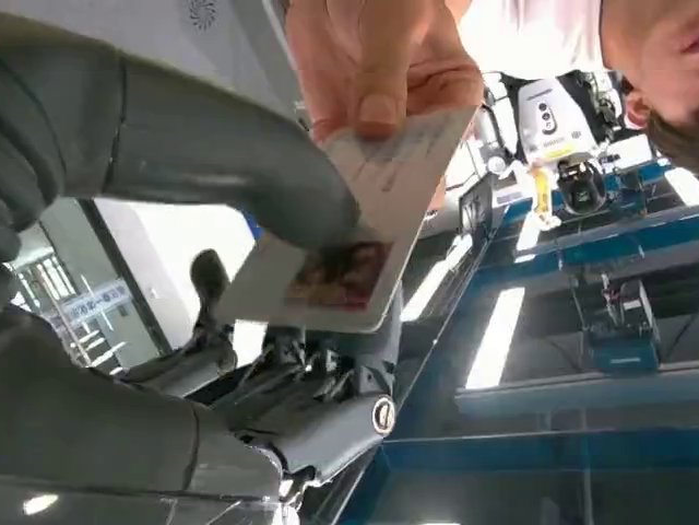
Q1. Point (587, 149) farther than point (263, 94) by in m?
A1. 0.40

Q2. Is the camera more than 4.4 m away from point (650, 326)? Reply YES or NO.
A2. NO

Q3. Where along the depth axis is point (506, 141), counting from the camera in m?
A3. 2.16

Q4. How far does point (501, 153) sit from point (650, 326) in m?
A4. 1.01

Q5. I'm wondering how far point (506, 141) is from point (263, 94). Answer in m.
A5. 1.19

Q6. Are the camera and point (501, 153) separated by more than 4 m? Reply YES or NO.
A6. NO

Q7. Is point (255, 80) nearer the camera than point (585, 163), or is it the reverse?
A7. point (255, 80)

